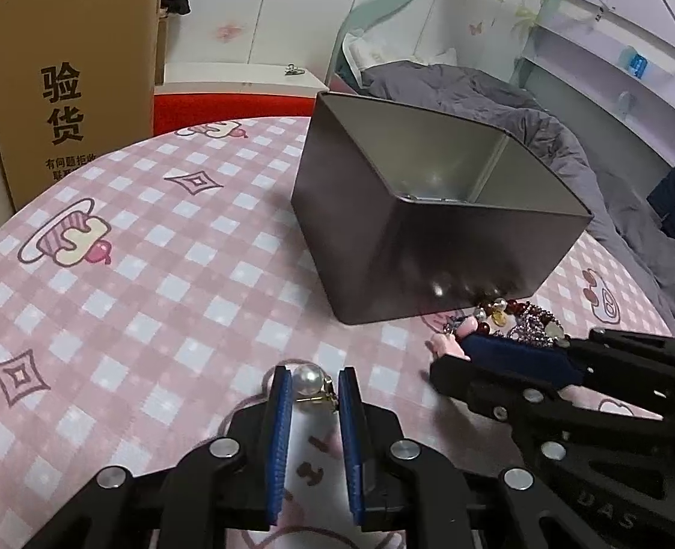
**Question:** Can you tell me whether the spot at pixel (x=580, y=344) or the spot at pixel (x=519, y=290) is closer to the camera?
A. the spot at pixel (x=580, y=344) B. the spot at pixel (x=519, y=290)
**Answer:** A

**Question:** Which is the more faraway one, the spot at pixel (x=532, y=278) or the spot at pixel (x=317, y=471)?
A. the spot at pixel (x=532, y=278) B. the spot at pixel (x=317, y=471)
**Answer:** A

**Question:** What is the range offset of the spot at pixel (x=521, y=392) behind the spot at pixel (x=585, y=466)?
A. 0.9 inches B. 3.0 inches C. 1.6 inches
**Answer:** C

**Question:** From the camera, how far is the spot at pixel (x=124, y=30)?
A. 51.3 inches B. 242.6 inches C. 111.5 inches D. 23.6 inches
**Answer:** D

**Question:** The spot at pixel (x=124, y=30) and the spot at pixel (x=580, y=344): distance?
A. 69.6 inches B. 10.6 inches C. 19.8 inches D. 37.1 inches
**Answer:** D

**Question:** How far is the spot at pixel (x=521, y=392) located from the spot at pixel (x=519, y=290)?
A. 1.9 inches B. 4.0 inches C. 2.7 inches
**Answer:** B

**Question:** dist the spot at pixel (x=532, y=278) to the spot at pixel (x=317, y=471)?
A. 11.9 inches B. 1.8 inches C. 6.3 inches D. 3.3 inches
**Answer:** C

